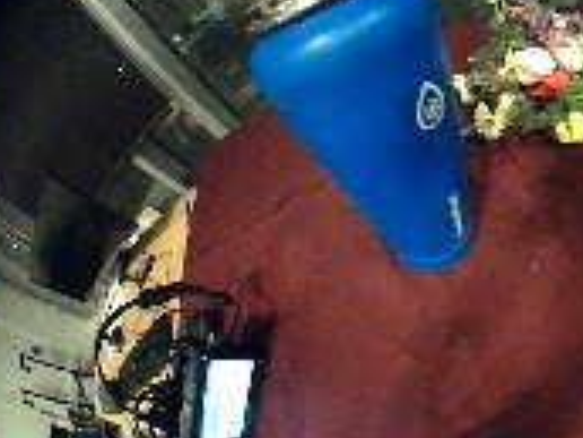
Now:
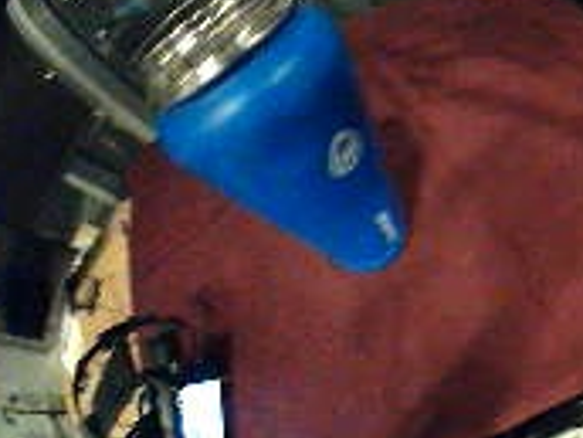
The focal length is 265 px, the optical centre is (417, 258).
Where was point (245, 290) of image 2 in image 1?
[300, 277]
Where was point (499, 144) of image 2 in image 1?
[570, 153]
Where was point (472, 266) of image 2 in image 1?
[538, 274]
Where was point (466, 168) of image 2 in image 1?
[535, 174]
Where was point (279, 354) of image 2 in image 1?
[323, 345]
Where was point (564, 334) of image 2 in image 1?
out of view
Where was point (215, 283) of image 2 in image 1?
[270, 265]
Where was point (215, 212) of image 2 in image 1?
[280, 201]
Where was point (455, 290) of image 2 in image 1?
[518, 297]
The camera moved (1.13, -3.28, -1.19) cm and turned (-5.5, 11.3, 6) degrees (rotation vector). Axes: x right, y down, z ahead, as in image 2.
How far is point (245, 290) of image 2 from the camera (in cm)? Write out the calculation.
In image 1: (300, 277)
Lens distortion: too large to triangulate
Depth by eye ≈ 37.1 cm
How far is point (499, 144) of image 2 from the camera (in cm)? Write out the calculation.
In image 1: (570, 153)
Lens distortion: too large to triangulate
Depth by eye ≈ 34.7 cm
